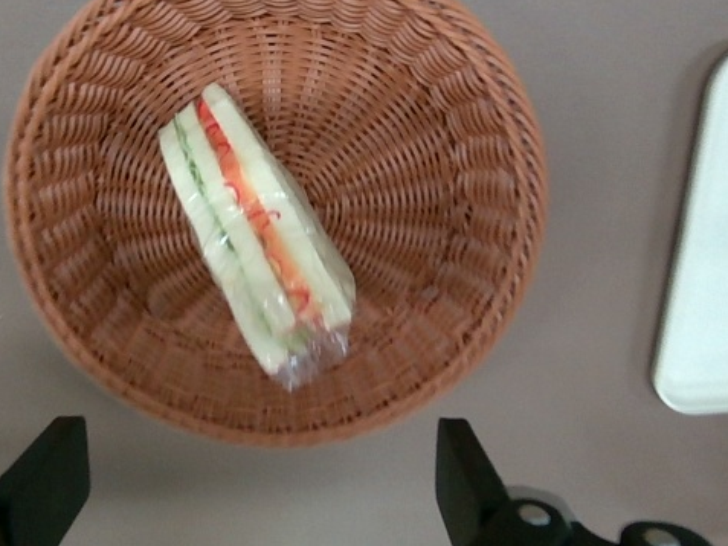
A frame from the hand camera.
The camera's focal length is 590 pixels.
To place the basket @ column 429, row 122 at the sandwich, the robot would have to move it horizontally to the left in the image.
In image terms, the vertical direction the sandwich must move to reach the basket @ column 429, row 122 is up.
